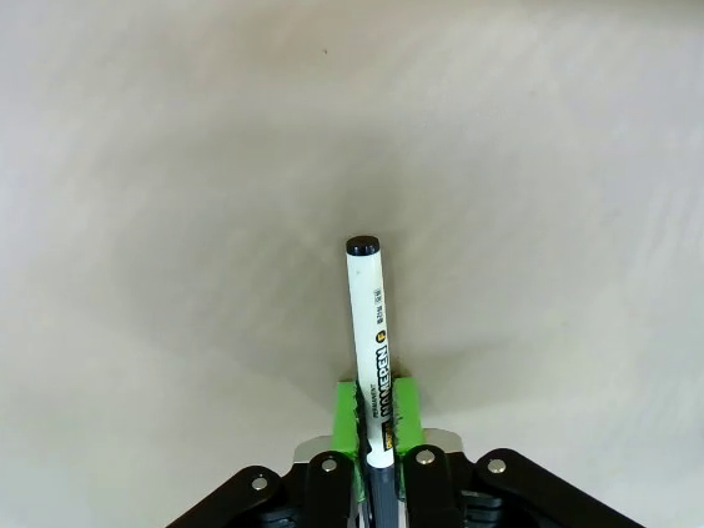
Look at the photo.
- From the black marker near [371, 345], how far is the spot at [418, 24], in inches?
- approx. 3.8 inches
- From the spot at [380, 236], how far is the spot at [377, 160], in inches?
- approx. 0.9 inches
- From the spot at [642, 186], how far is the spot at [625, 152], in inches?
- approx. 0.6 inches
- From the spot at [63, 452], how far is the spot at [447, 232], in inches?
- approx. 7.8 inches
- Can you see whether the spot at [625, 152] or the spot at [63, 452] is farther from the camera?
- the spot at [63, 452]
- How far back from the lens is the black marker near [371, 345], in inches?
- approx. 5.5 inches
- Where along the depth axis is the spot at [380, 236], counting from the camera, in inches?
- approx. 5.3 inches
